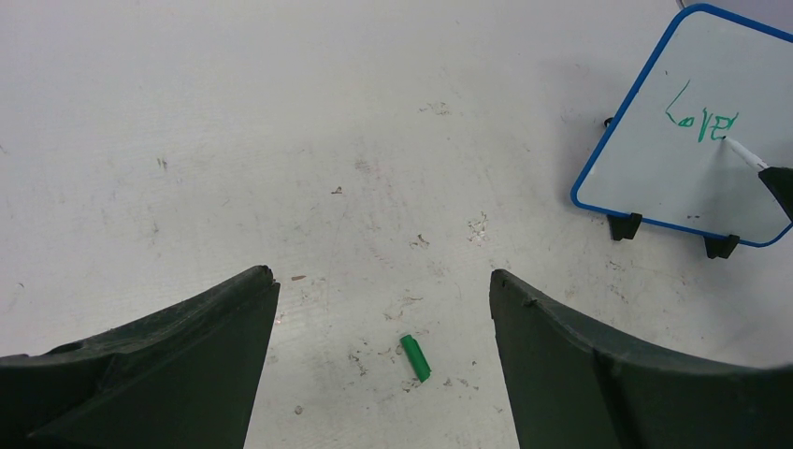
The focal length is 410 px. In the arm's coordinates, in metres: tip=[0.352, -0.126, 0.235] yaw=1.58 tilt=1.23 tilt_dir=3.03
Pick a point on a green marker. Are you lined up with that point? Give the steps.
Green marker: at (409, 341)
Where the gripper would land if lowered straight down: (309, 327)
Gap right in the picture ≈ 0.089 m
Gap up in the picture ≈ -0.011 m
Picture right, in the arm's axes = (cos(yaw), sin(yaw)) = (cos(1.58), sin(1.58)) = (-0.009, 1.000)
Picture up, in the arm's axes = (-sin(yaw), cos(yaw)) = (-1.000, -0.009)
Move = gap right * picture right + gap up * picture up = 0.089 * (-0.009, 1.000) + (-0.011) * (-1.000, -0.009) = (0.010, 0.089) m
Target = tip + move = (0.352, -0.126) + (0.010, 0.089) = (0.362, -0.037) m
Length of the move = sqrt(0.010^2 + 0.089^2) = 0.090 m
Lined up (within 0.02 m)? 0.090 >= 0.02, so no
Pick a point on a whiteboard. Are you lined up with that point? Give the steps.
Whiteboard: at (712, 91)
Where the gripper would land if lowered straight down: (309, 327)
Gap right in the picture ≈ 0.346 m
Gap up in the picture ≈ 0.218 m
Picture right, in the arm's axes = (cos(yaw), sin(yaw)) = (cos(1.58), sin(1.58)) = (-0.009, 1.000)
Picture up, in the arm's axes = (-sin(yaw), cos(yaw)) = (-1.000, -0.009)
Move = gap right * picture right + gap up * picture up = 0.346 * (-0.009, 1.000) + 0.218 * (-1.000, -0.009) = (-0.221, 0.344) m
Target = tip + move = (0.352, -0.126) + (-0.221, 0.344) = (0.131, 0.218) m
Length of the move = sqrt((-0.221)^2 + 0.344^2) = 0.409 m
Lined up (within 0.02 m)? 0.409 >= 0.02, so no
